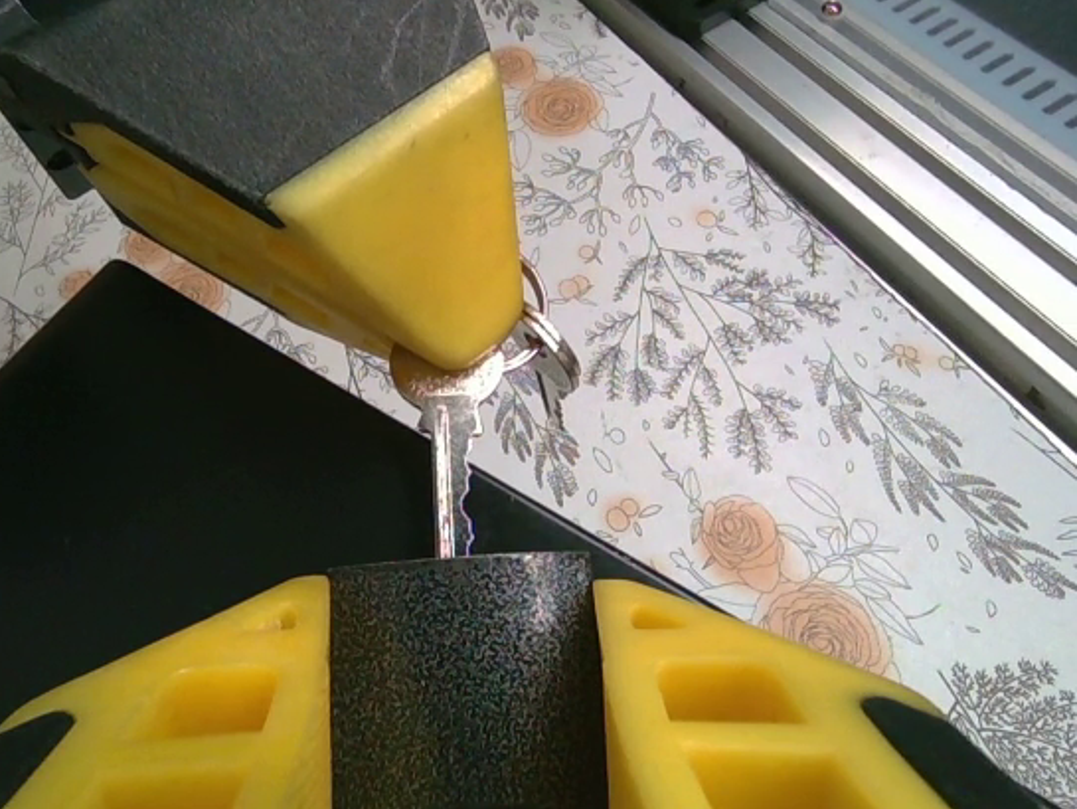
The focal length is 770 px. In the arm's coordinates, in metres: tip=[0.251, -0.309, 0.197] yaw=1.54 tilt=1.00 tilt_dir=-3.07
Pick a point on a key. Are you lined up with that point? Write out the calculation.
Key: at (447, 396)
Spot straight below the gripper: (466, 619)
Error right in the picture: about -0.002 m
Error up in the picture: about 0.031 m
Picture right, in the arm's axes = (cos(yaw), sin(yaw)) = (cos(1.54), sin(1.54)) = (0.031, 1.000)
Picture up, in the arm's axes = (-sin(yaw), cos(yaw)) = (-1.000, 0.031)
Move = error right * picture right + error up * picture up = -0.002 * (0.031, 1.000) + 0.031 * (-1.000, 0.031) = (-0.031, -0.001) m
Target = tip + move = (0.251, -0.309) + (-0.031, -0.001) = (0.220, -0.310) m
Distance to move = sqrt((-0.031)^2 + (-0.001)^2) = 0.031 m
Lined up (within 0.02 m)? 0.031 >= 0.02, so no
